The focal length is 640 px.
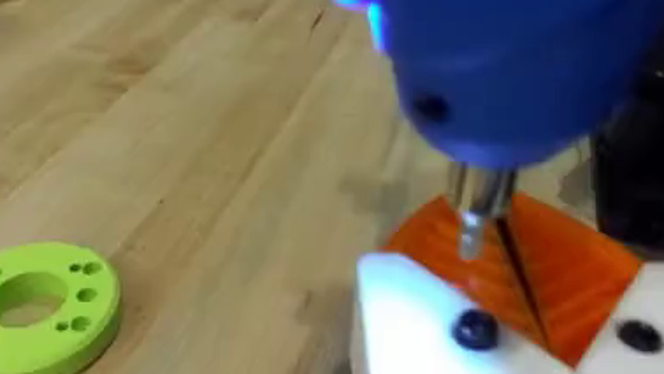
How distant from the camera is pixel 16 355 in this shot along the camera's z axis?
30.3cm

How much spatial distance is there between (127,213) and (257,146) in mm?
113

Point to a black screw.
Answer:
(475, 327)

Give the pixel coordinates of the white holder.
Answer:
(413, 369)

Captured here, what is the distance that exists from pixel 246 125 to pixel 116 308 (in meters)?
0.21

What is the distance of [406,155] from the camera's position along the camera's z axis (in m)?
0.49

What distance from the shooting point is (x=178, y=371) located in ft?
1.06

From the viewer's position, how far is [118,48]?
0.59 m

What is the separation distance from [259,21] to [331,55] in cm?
10.0

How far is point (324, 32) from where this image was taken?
25.71 inches

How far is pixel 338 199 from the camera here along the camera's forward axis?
44.2cm

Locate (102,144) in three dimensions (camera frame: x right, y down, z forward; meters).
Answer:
(-0.168, -0.031, 0.471)

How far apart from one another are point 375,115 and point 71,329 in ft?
0.98

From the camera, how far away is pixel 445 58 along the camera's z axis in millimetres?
83

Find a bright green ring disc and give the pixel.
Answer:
(23, 313)

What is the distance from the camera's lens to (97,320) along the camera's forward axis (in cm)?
32.1

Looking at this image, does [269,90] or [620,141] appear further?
[269,90]

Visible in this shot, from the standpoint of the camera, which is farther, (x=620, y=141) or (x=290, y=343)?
(x=620, y=141)

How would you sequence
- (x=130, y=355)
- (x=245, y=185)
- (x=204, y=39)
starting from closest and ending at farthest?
1. (x=130, y=355)
2. (x=245, y=185)
3. (x=204, y=39)

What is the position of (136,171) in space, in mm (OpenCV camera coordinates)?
(-137, -11, 449)
